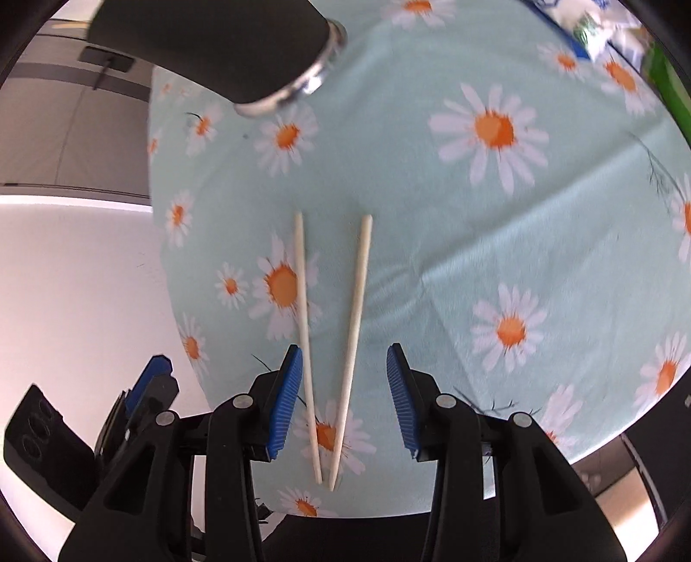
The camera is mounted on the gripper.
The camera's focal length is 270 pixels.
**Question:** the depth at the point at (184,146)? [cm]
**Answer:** 23 cm

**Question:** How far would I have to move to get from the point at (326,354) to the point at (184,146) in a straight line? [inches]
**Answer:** 11 in

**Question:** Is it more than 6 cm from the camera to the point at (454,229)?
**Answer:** Yes

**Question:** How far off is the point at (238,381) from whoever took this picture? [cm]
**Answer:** 19 cm

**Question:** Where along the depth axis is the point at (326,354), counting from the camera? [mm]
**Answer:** 155 mm

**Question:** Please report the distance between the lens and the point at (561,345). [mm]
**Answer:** 95 mm

